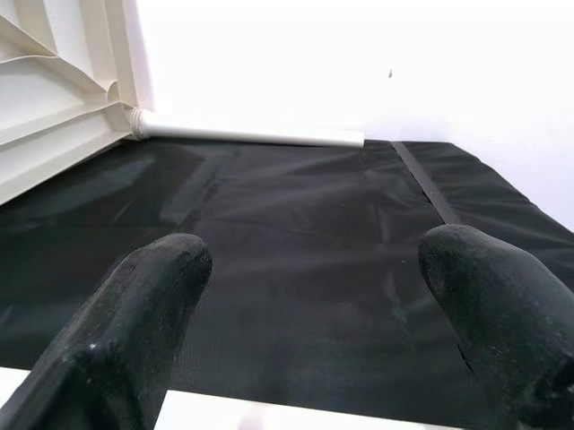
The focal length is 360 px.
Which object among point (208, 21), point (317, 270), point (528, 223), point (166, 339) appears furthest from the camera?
point (208, 21)

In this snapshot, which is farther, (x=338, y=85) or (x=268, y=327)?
(x=338, y=85)

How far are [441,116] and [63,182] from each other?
0.530 metres

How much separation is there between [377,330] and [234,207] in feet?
0.666

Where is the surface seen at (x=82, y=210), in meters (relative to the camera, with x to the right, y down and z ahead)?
(-0.200, 0.000, 0.353)

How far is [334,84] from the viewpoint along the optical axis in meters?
0.562

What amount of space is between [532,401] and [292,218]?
0.981ft

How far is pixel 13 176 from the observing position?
14.54 inches

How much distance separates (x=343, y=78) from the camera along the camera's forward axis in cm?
55.7

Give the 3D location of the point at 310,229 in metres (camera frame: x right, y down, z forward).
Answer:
(0.021, 0.019, 0.338)

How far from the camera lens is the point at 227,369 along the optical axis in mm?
194

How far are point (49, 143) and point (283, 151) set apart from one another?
297 millimetres

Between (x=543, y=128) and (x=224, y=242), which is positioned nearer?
(x=224, y=242)

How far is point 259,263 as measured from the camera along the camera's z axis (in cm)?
28.5

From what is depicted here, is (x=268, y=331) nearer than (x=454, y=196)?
Yes

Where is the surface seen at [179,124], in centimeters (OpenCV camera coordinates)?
(-17.4, -13.8, 58.5)

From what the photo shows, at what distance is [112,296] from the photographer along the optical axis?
6.5 centimetres

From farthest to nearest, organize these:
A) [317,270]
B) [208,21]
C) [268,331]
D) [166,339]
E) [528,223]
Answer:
1. [208,21]
2. [528,223]
3. [317,270]
4. [268,331]
5. [166,339]

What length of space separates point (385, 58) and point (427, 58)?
0.200ft

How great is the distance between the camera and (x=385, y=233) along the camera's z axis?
338 mm

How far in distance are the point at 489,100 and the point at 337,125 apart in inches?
9.02

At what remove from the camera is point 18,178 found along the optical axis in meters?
0.373

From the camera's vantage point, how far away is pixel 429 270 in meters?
0.097
